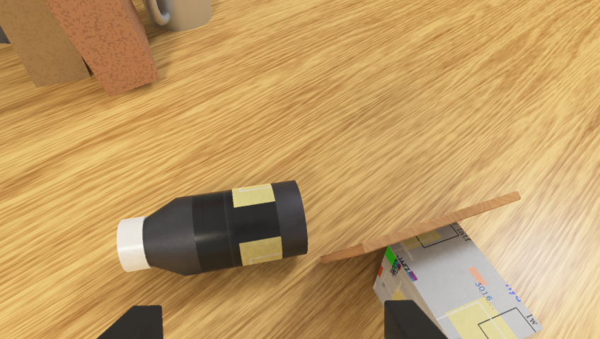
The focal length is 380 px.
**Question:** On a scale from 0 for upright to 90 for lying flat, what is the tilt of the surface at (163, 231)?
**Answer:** 55 degrees

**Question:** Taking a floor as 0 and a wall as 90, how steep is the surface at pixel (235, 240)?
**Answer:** 53 degrees

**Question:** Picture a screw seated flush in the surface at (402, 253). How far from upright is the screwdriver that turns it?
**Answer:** 0 degrees

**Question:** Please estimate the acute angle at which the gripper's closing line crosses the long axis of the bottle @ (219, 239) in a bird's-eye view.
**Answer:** 11 degrees

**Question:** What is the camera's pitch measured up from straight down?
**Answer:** 43 degrees

